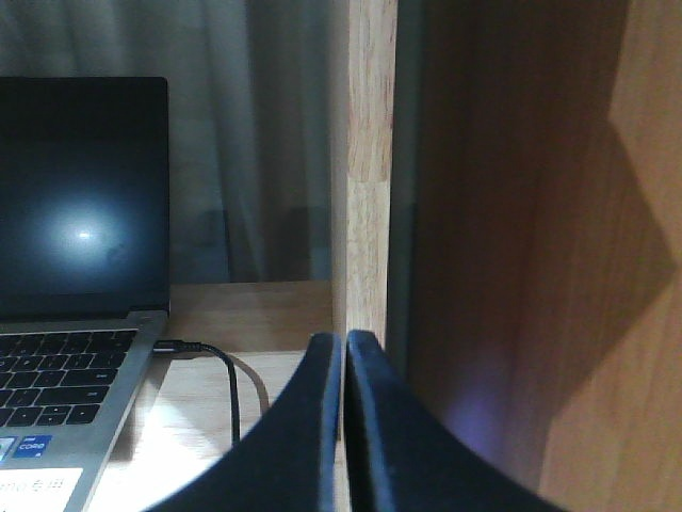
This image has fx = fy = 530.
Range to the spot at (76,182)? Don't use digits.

Nineteen inches.

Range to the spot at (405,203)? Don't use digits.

Twenty-eight inches.

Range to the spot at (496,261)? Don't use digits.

Eighteen inches.

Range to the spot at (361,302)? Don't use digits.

Ten inches.

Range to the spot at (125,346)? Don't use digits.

Sixteen inches.

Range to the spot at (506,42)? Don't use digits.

Seventeen inches.

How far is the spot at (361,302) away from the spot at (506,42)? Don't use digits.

Eleven inches.

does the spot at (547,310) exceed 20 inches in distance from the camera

No.

